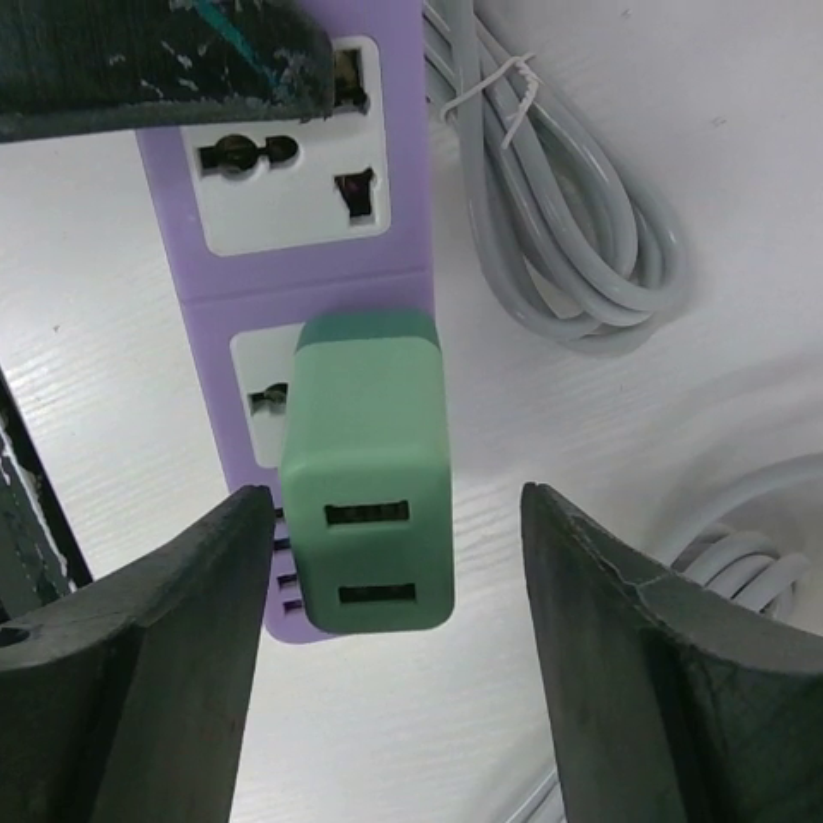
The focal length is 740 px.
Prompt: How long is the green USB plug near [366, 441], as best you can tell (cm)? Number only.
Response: 5.5

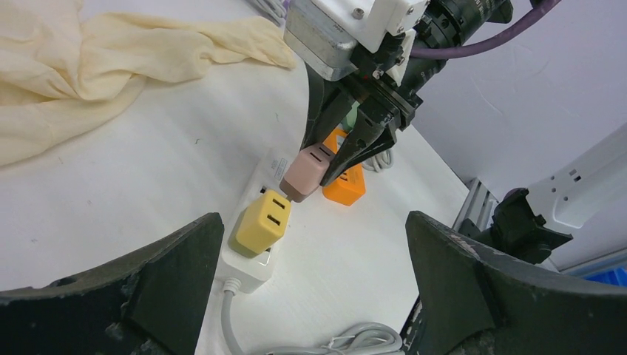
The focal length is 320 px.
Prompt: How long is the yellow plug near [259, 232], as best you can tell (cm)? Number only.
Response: 5.8

